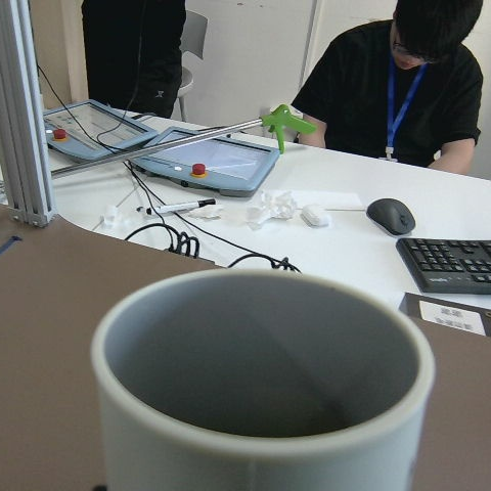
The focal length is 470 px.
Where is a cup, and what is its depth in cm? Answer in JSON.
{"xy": [258, 381], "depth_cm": 13.2}
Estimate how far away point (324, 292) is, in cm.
12.1
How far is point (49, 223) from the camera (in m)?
0.697
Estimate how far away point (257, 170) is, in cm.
104.6
